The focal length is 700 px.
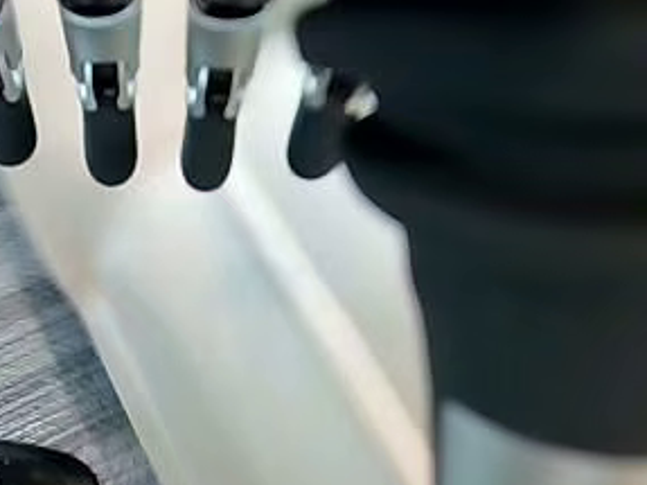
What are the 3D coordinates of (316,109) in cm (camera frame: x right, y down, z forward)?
(-0.1, -2.3, 12.4)

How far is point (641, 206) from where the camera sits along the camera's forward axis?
0.07 metres

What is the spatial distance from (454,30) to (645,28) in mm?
14

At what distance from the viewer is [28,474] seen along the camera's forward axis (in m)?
0.47

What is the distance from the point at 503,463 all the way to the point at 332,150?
5.7 centimetres

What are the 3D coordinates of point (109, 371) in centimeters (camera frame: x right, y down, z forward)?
(-17.0, 10.3, 54.0)

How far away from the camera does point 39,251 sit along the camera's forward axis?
55.1cm

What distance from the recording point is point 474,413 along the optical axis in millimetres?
88

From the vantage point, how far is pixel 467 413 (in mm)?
89

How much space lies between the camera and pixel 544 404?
0.08m

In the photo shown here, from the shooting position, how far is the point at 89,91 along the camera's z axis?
0.18 metres

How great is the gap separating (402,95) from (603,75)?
17 millimetres

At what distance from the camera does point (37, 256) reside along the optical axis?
549 millimetres

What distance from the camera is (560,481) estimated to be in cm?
8.8

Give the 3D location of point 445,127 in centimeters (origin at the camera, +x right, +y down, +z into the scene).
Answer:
(1.1, -1.0, 6.7)
